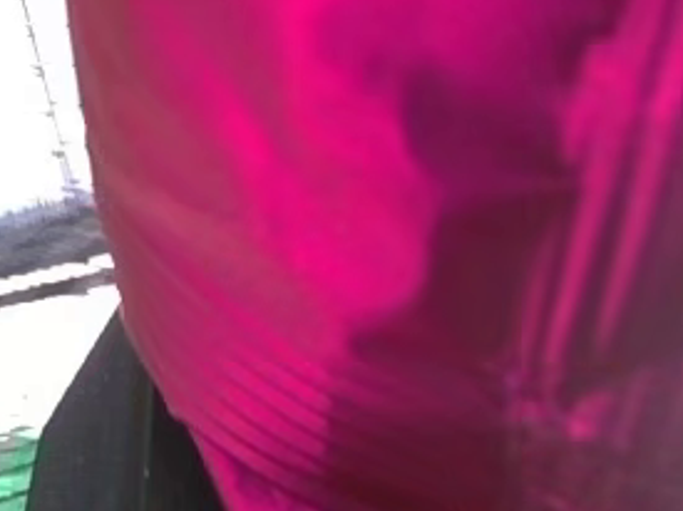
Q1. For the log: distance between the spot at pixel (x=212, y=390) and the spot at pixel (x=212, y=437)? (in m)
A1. 0.004 m.

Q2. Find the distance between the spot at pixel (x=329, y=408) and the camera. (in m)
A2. 0.061 m.

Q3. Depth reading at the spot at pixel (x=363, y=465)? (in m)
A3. 0.064 m.

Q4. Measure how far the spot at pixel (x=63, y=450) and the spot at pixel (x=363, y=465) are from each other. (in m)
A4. 0.021 m.

